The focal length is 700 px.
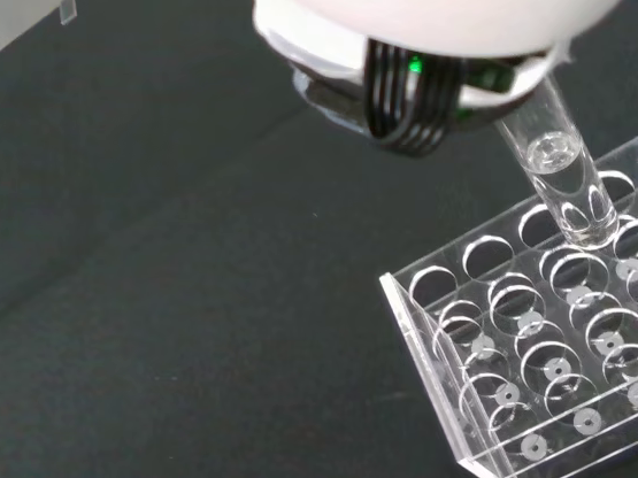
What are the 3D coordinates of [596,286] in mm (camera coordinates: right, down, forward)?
(119, 21, 302)

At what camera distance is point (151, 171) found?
1.652 ft

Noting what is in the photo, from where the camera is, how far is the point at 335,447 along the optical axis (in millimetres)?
338

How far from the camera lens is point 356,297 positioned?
37.1cm

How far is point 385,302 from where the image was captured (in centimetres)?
36.1

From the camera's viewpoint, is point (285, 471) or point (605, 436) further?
point (285, 471)

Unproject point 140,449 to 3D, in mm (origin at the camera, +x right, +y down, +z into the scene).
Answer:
(-99, 117, 393)

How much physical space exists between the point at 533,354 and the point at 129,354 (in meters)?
0.24

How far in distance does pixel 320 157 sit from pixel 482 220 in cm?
11.8

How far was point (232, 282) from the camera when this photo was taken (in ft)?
1.37

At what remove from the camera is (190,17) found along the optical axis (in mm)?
570

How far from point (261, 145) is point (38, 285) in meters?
0.19

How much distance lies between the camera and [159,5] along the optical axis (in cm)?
60.1

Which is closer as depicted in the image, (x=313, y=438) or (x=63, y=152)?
(x=313, y=438)

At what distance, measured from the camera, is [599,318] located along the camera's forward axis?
29.4 cm

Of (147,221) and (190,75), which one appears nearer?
(147,221)

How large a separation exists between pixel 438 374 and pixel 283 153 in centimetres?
23.1

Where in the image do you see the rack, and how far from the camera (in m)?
(555,363), 0.298 m
